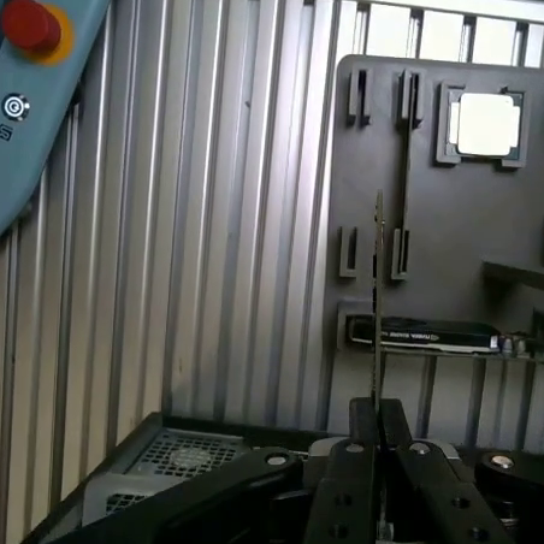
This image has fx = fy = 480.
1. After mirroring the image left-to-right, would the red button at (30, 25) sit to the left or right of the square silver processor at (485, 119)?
Right.
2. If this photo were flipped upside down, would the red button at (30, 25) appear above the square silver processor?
No.
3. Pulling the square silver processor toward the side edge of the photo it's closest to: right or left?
Right.
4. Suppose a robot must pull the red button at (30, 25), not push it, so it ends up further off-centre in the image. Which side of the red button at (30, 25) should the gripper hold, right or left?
Left.
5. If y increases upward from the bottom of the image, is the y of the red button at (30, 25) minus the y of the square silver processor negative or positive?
Positive.
